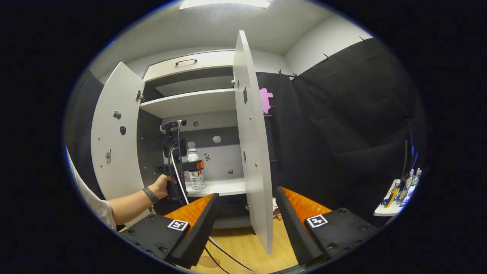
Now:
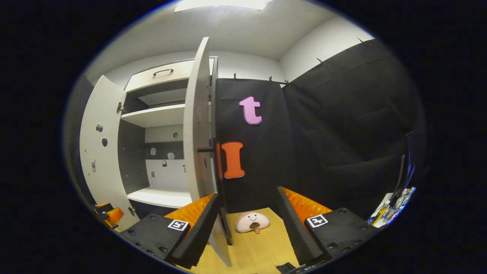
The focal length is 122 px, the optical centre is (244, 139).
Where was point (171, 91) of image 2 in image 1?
[192, 80]
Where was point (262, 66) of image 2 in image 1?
[269, 60]
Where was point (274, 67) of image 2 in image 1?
[280, 61]
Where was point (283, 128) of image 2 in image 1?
[295, 118]
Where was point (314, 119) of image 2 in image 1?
[323, 109]
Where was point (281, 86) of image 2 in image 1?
[290, 78]
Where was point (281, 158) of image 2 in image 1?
[295, 146]
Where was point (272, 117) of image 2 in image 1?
[285, 107]
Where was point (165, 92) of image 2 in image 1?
[187, 81]
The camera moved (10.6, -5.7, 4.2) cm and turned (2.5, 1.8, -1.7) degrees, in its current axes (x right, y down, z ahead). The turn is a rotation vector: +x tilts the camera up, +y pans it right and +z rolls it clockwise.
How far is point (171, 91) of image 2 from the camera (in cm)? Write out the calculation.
Same point in image 1: (192, 80)
Lens distortion: too large to triangulate
Estimated depth ≈ 51.9 cm
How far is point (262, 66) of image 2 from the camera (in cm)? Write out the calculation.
Same point in image 1: (269, 60)
Lens distortion: too large to triangulate
Estimated depth ≈ 168.7 cm
